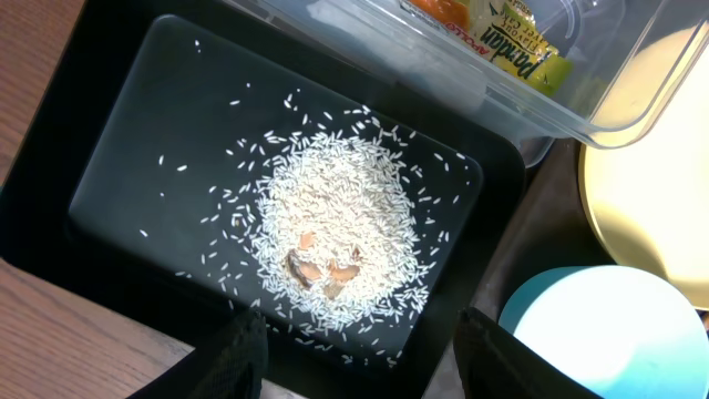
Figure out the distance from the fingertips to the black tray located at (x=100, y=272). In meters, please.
That's about 0.217 m.
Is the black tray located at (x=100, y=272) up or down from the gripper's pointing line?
Move down.
